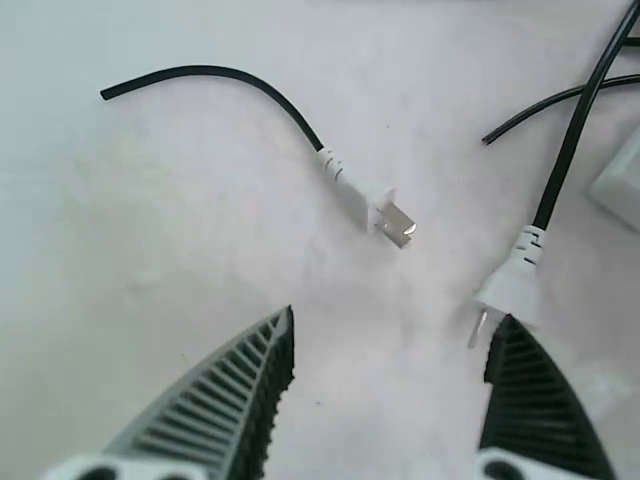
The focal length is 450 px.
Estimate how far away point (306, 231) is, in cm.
18.9
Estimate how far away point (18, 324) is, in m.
0.20
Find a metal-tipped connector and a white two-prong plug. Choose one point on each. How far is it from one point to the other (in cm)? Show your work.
Metal-tipped connector: at (396, 225), depth ≈ 16.7 cm
White two-prong plug: at (507, 292), depth ≈ 16.3 cm
Offset across the image ≈ 4.6 cm
Depth offset = 16.7 - 16.3 = 0.4 cm
Total distance = sqrt(offset across the image^2 + depth offset^2) = sqrt(4.6^2 + 0.4^2) = 4.6 cm
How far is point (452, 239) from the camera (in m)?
0.18
